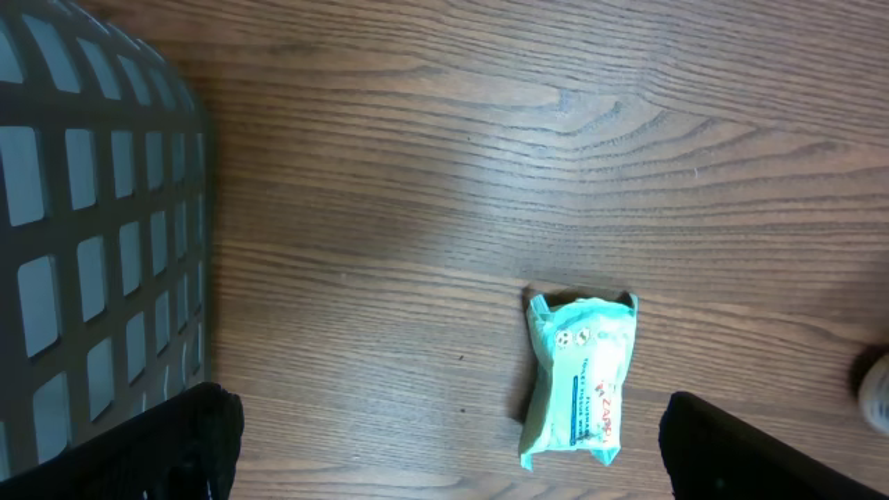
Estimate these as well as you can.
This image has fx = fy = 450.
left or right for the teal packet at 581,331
Right, as far as I can tell.

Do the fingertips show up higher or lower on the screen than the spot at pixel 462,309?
In the image, the fingertips appear lower than the spot at pixel 462,309.

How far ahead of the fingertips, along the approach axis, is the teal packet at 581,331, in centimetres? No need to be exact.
Looks like 16 cm.

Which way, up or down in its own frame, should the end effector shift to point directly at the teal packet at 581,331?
It's down.

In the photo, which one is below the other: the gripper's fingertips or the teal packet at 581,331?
In the photo, the gripper's fingertips are below the teal packet at 581,331.

